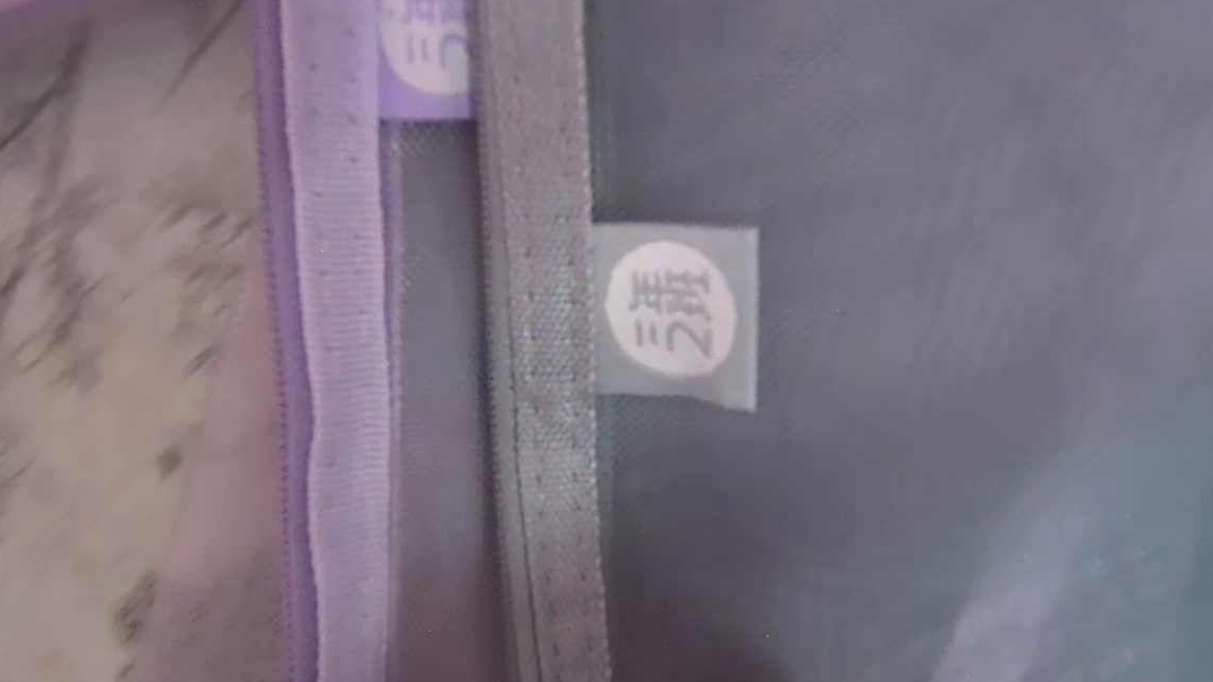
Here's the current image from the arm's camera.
i need the depth for the round white label at (671, 307) Answer: Maybe 0.085 meters.
I'd like to know the width of the round white label at (671, 307). Answer: Something like 0.016 meters.
